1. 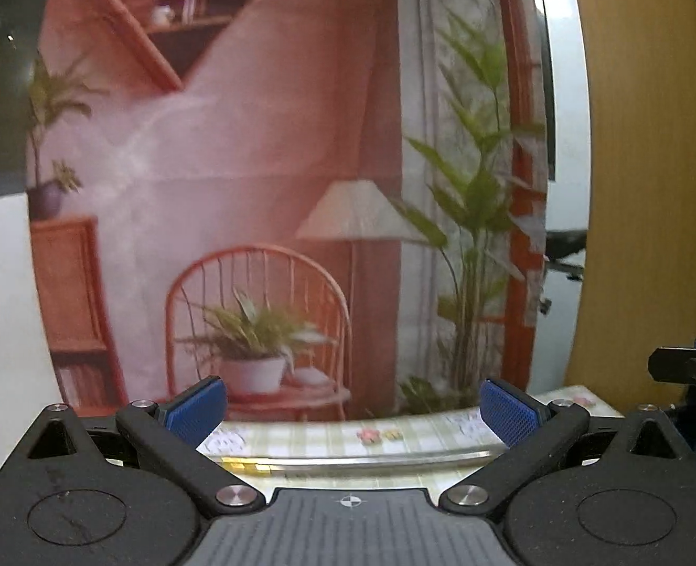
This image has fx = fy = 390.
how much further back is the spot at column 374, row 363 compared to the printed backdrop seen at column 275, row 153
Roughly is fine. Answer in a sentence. The spot at column 374, row 363 sits deeper in the scene than the printed backdrop seen at column 275, row 153, by 14 centimeters.
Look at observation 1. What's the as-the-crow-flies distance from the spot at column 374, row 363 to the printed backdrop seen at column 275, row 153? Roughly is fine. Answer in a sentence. A string stretched from the spot at column 374, row 363 to the printed backdrop seen at column 275, row 153 would measure 51 centimeters.
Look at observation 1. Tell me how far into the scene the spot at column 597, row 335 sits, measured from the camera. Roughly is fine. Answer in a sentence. The photo places the spot at column 597, row 335 at a depth of 74 centimeters.
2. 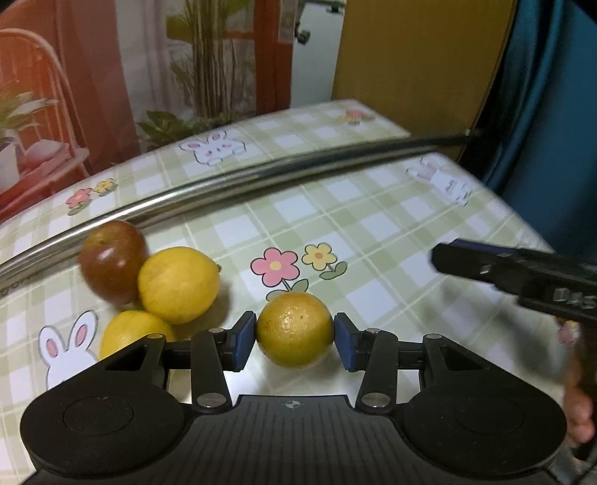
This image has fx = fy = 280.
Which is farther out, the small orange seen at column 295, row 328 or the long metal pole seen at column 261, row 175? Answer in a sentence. Checking the small orange seen at column 295, row 328 against the long metal pole seen at column 261, row 175, the farther from the camera turns out to be the long metal pole.
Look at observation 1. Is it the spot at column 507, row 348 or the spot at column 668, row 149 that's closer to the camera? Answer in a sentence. Measured from the camera, the closer of the spot at column 507, row 348 and the spot at column 668, row 149 is the spot at column 668, row 149.
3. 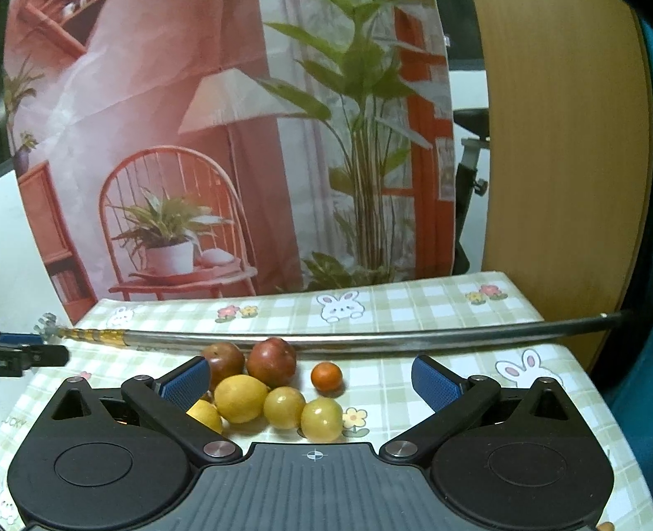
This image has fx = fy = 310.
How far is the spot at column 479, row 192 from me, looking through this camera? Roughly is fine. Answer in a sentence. Along the camera's viewing axis, the spot at column 479, row 192 is 86 centimeters out.
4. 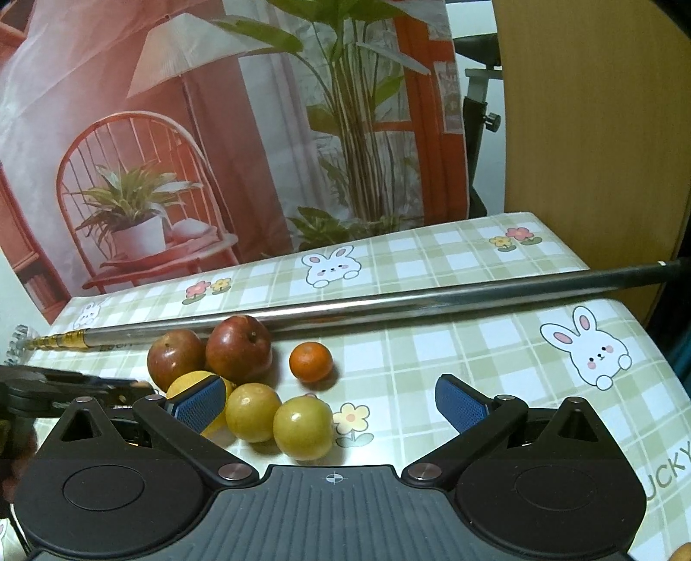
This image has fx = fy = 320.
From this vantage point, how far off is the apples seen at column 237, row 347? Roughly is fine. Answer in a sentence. From the viewpoint of this photo, the apples seen at column 237, row 347 are 27 centimeters away.
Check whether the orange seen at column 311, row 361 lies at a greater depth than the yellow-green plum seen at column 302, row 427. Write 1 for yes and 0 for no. 1
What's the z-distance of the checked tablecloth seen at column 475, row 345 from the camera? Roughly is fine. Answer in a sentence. The checked tablecloth seen at column 475, row 345 sits 27 centimeters from the camera.
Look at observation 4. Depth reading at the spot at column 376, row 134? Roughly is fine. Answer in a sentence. Along the camera's viewing axis, the spot at column 376, row 134 is 53 centimeters out.
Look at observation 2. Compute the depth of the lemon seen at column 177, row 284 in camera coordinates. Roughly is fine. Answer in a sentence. The camera is separated from the lemon seen at column 177, row 284 by 16 centimeters.
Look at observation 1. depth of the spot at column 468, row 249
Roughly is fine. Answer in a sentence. Measured from the camera, the spot at column 468, row 249 is 86 centimeters away.
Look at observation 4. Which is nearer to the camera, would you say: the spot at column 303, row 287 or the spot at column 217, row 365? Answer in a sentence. Between the spot at column 303, row 287 and the spot at column 217, row 365, the one closer to the camera is the spot at column 217, row 365.
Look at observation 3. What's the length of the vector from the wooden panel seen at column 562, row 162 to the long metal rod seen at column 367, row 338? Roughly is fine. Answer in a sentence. From the wooden panel seen at column 562, row 162 to the long metal rod seen at column 367, row 338 it is 41 centimeters.
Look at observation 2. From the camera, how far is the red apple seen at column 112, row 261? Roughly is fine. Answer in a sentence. In camera coordinates, the red apple seen at column 112, row 261 has a depth of 16 centimeters.
